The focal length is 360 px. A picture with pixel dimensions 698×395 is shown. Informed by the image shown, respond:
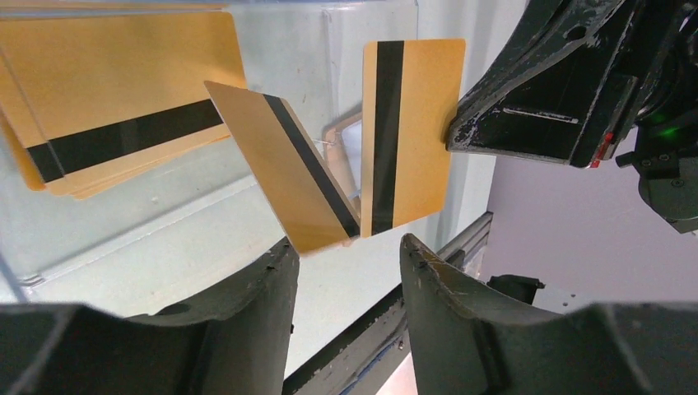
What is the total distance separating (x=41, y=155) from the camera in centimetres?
11.8

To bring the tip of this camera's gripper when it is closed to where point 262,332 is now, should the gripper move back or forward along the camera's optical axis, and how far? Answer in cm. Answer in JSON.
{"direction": "back", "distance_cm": 5.1}

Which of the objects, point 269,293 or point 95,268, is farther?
point 95,268

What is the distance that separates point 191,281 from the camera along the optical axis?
0.19 meters

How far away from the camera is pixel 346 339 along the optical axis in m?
0.36

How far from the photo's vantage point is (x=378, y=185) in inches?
6.18

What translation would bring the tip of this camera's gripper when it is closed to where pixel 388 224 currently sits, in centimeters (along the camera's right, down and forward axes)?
(1.9, -0.7, 1.9)

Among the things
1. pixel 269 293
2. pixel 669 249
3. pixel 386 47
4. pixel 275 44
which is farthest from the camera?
pixel 669 249

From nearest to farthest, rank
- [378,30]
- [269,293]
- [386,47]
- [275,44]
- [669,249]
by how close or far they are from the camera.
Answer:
1. [269,293]
2. [386,47]
3. [275,44]
4. [378,30]
5. [669,249]

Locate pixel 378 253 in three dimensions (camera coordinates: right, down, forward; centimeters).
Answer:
(2.8, 5.7, 37.0)

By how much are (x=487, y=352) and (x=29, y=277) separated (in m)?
0.16

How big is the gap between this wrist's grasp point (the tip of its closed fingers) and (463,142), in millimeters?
75

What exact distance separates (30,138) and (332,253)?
0.701ft

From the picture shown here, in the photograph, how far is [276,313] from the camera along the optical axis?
0.12 m

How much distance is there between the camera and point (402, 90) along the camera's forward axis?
14.4cm

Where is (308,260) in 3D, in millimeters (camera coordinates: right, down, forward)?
(-33, 48, 272)

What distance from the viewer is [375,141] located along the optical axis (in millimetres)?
146

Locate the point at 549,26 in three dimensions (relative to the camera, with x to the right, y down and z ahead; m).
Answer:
(0.102, -0.088, 0.181)

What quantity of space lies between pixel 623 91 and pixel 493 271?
73.5 cm

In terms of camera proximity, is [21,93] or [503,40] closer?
[21,93]

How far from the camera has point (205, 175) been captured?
182 mm

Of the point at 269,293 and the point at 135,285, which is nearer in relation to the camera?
the point at 269,293

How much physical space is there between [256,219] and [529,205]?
0.70 meters

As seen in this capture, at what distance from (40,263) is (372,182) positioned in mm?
132

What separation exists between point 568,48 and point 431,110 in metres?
0.07

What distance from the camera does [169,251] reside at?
0.17 metres

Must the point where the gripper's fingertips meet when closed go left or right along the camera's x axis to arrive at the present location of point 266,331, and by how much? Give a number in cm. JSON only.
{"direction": "left", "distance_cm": 2.3}
